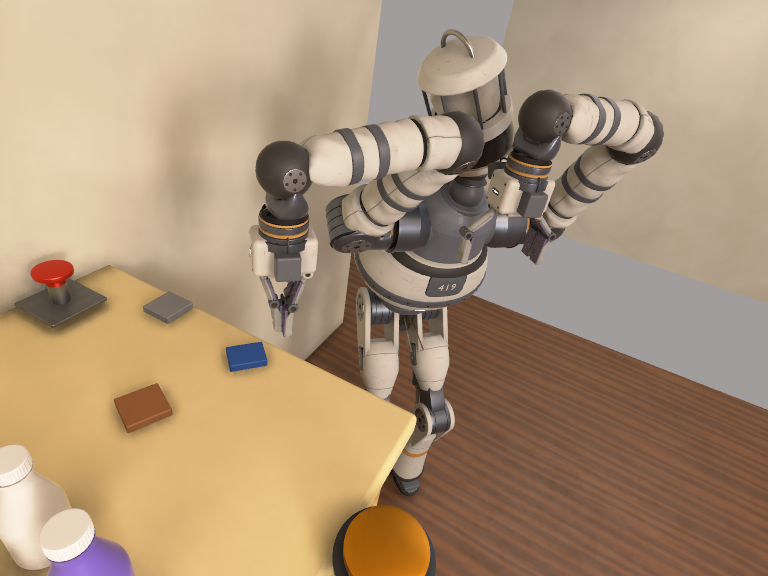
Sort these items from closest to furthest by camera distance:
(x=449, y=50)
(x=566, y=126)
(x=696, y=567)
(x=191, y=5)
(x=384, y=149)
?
1. (x=384, y=149)
2. (x=566, y=126)
3. (x=449, y=50)
4. (x=191, y=5)
5. (x=696, y=567)

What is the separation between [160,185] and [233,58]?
32.8cm

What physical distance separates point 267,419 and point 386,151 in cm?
41.8

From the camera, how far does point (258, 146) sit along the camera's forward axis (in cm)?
121.5

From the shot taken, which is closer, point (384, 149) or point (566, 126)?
point (384, 149)

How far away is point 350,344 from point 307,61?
4.033 ft

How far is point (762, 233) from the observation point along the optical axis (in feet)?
9.442

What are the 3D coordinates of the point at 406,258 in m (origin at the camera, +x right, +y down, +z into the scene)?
(0.048, -0.063, 0.995)

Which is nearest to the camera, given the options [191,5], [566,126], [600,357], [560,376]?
[566,126]

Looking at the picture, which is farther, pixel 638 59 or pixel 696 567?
pixel 638 59

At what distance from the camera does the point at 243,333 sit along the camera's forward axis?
32.60 inches

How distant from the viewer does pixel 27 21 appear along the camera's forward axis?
2.178 ft

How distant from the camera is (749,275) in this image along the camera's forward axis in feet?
9.888

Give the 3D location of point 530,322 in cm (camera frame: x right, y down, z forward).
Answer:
(78.2, 18.4, 247.5)

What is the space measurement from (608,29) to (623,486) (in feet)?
8.338

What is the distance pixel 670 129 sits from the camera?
2847mm

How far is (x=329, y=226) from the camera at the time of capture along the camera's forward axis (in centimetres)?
88.9

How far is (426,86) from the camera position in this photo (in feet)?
2.426

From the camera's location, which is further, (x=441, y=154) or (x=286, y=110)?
(x=286, y=110)

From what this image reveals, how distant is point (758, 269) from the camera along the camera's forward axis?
2976 millimetres

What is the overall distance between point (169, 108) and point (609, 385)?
82.02 inches

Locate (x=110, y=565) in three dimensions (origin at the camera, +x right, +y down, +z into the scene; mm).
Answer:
(-231, 234, 392)

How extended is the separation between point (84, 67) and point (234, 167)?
1.397ft
